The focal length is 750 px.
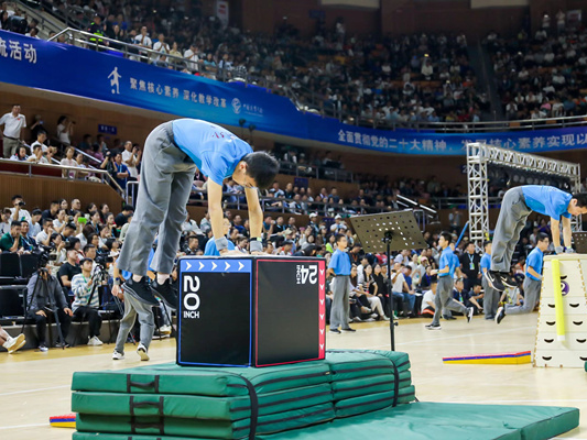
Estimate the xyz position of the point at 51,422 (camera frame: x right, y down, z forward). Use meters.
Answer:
(-1.78, 1.49, 5.50)

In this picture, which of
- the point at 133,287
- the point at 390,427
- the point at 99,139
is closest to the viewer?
the point at 390,427

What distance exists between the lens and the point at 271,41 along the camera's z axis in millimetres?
30344

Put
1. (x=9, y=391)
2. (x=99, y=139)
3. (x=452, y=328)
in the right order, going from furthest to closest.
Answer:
1. (x=99, y=139)
2. (x=452, y=328)
3. (x=9, y=391)

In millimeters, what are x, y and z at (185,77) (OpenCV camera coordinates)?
(-3032, -4007, 21013)

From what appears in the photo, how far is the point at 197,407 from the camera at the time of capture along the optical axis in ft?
13.1

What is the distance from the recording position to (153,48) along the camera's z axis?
2129cm

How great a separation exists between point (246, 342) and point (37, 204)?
13.0 metres

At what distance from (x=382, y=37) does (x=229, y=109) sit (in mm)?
15292

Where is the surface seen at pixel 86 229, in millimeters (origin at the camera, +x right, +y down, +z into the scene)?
(-3914, 177, 14166)

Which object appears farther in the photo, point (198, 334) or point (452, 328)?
point (452, 328)

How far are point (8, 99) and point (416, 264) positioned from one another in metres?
11.7

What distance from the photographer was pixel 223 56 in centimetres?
2535

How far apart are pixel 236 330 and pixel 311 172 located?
2208 centimetres

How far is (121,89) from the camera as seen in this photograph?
19063 mm

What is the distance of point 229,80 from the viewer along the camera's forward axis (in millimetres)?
22592

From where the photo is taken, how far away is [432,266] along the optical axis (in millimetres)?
20448

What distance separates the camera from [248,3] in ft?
102

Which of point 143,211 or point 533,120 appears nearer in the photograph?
point 143,211

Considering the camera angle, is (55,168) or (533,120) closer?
(55,168)

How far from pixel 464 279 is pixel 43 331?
11902mm

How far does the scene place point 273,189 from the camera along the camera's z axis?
2257 centimetres

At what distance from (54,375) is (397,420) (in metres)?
5.04
